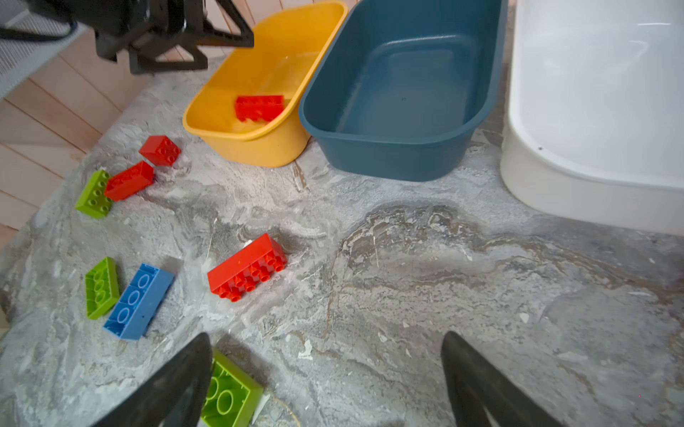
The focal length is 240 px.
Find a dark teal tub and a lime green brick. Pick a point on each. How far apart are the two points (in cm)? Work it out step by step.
Dark teal tub: pixel (400, 94), depth ≈ 30.1 cm
Lime green brick: pixel (233, 395), depth ≈ 17.7 cm
Offset across the image ≈ 31.0 cm
Depth offset = 30.1 - 17.7 = 12.4 cm
Distance = √(offset across the image² + depth offset²) = √(31.0² + 12.4²) = 33.4 cm
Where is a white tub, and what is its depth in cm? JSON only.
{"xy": [568, 119], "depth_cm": 21.9}
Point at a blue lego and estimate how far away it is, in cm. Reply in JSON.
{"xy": [134, 312], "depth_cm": 23.8}
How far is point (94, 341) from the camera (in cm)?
26.7
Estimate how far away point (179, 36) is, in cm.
19.9
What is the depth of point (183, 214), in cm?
32.6
